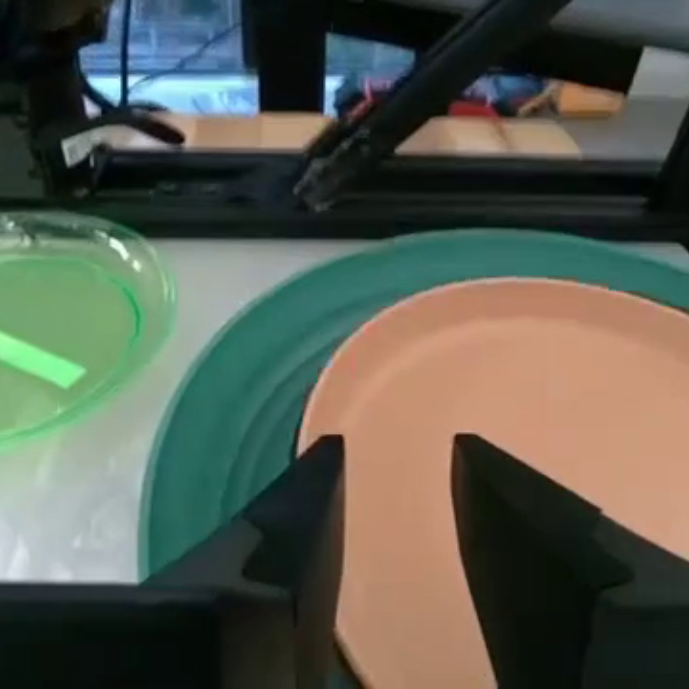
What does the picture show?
The picture shows a black gripper above stacked orange and teal plates, with a see-through green dish beside them.
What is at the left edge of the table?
It is a clear green round dish, partly out of frame.
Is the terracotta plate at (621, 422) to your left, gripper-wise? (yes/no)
no
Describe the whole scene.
Two black gripper fingers reach over an orange plate stacked on a larger teal one, on a pale tabletop. A transparent green dish sits to the left. Behind them are black frame bars, with a blurry, cluttered background beyond.
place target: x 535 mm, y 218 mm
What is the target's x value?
The target's x value is 535 mm.
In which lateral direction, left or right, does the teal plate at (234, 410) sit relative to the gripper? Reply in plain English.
Confirmed: left.
